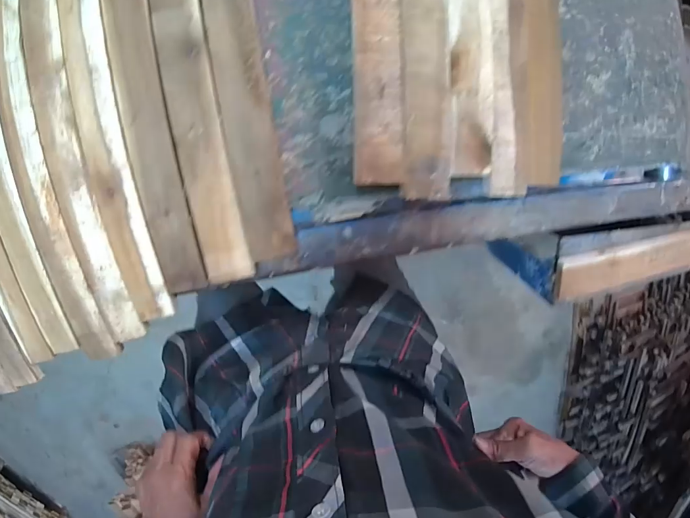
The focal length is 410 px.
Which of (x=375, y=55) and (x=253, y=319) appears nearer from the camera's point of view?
(x=375, y=55)

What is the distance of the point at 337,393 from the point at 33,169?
36.5cm

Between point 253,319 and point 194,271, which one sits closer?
point 194,271

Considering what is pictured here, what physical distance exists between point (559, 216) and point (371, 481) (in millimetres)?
385

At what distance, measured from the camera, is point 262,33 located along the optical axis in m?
0.330

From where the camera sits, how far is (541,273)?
0.519 m

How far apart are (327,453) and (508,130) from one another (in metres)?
0.338

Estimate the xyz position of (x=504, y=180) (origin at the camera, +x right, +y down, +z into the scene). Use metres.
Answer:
(0.164, -0.082, 0.391)

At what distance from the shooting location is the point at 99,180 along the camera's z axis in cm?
32.9

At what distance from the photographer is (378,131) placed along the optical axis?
36.0 cm

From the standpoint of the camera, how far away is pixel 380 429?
268 millimetres

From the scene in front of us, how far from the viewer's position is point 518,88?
36.1 centimetres

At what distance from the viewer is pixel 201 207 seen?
1.173 ft

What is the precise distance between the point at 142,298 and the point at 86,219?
100 millimetres

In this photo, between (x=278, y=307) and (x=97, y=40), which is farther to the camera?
(x=278, y=307)

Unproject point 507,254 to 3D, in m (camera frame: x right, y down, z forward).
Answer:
(0.256, -0.009, 0.607)

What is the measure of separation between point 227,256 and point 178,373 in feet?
0.620

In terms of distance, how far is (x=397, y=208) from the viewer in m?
0.407

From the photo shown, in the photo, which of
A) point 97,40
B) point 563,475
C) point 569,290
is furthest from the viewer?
point 569,290

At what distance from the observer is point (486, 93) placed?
0.357 metres

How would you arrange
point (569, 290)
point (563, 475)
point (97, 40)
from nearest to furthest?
1. point (97, 40)
2. point (563, 475)
3. point (569, 290)

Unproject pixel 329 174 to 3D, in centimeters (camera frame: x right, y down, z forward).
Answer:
(-1.4, -8.1, 38.6)

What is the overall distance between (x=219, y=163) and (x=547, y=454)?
1.381 ft
